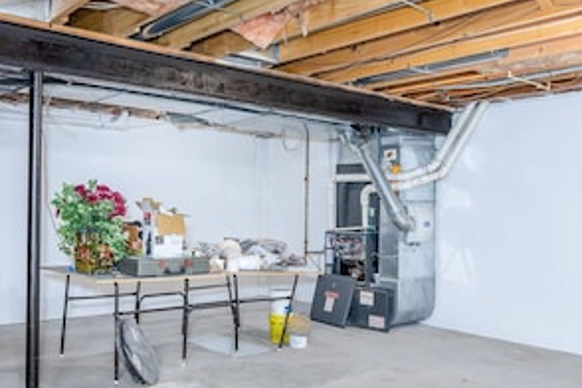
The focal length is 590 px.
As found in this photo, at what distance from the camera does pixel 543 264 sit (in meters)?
5.54

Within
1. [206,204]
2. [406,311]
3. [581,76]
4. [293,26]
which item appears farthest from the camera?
[206,204]

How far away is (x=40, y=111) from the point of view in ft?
11.3

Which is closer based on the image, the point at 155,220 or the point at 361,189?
the point at 155,220

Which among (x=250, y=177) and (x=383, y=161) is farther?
(x=250, y=177)

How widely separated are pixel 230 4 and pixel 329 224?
4.80m

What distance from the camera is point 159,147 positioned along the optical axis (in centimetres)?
694

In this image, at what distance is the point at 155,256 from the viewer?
4105 mm

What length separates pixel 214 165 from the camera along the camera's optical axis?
744cm

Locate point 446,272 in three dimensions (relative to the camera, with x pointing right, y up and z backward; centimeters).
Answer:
(164, -84, -628)

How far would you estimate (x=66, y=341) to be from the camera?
17.1 feet

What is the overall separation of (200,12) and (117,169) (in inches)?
141

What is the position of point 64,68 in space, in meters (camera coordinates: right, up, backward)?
(-1.35, 0.74, -3.50)

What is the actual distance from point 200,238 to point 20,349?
277cm

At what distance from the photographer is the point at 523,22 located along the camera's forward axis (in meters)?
3.50

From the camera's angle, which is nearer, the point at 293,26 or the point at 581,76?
the point at 293,26

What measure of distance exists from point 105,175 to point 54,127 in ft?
2.41

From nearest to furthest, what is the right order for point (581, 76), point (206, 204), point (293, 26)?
point (293, 26), point (581, 76), point (206, 204)

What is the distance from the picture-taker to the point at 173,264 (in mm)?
4153

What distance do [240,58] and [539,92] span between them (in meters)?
2.89

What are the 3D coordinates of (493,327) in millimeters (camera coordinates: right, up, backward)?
(1997, -1328, -5853)

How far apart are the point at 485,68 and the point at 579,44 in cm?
71

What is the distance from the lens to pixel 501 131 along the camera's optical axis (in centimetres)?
592
